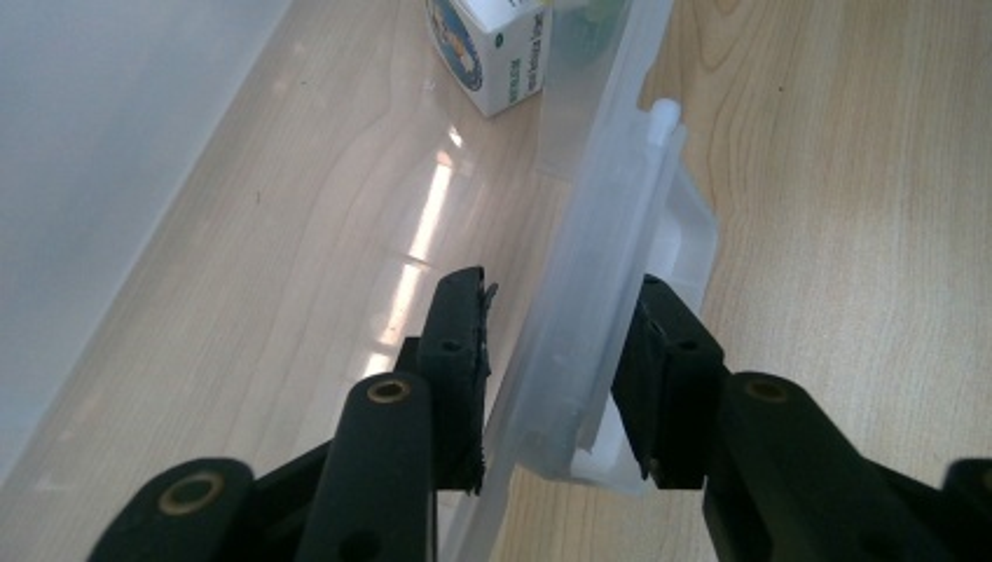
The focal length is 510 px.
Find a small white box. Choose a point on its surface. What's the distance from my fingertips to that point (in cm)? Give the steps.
Where the fingertips would meet: at (542, 310), depth ≈ 11.2 cm
Small white box: at (490, 33), depth ≈ 14.9 cm
Ahead = object depth - fingertip depth = 14.9 - 11.2 = 3.7 cm
Right of the fingertips ≈ -1.2 cm
Down from the fingertips ≈ -7.9 cm
Distance = √(ahead² + right² + down²) = √(3.7² + (-1.2)² + (-7.9)²) = 8.8 cm
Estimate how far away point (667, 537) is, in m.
0.156
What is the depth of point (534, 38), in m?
0.160
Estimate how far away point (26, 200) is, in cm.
18.6
